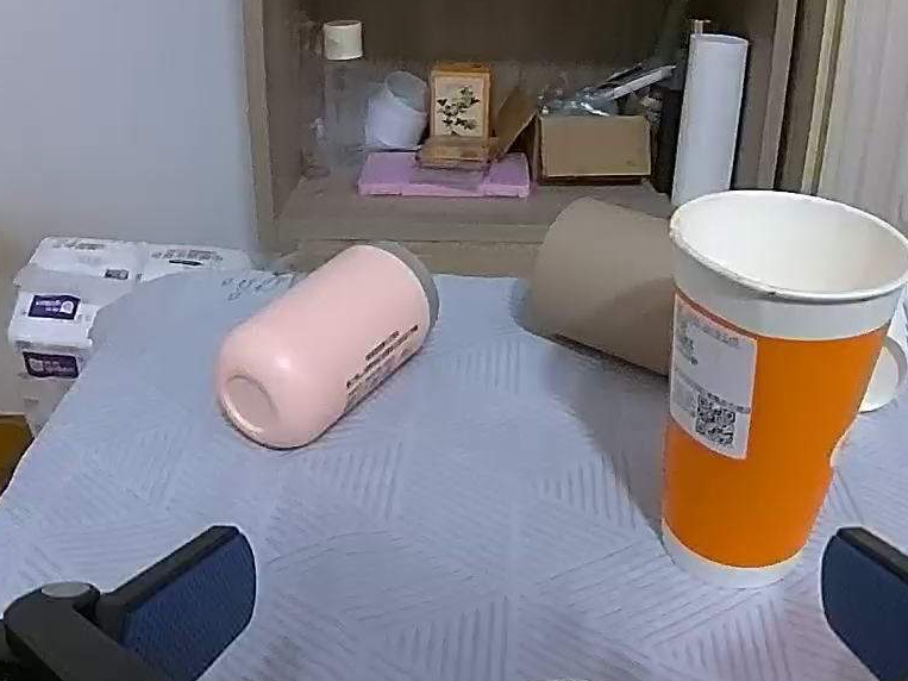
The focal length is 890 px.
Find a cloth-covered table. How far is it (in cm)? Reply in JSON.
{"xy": [471, 499], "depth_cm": 36.6}
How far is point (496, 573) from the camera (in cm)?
32.8
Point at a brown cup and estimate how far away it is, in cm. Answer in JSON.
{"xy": [596, 302], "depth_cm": 44.2}
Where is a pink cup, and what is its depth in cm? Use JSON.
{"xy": [329, 344], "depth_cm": 37.8}
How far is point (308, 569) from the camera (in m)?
0.322
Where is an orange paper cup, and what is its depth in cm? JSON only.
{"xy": [763, 404], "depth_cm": 27.7}
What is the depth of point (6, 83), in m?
1.062
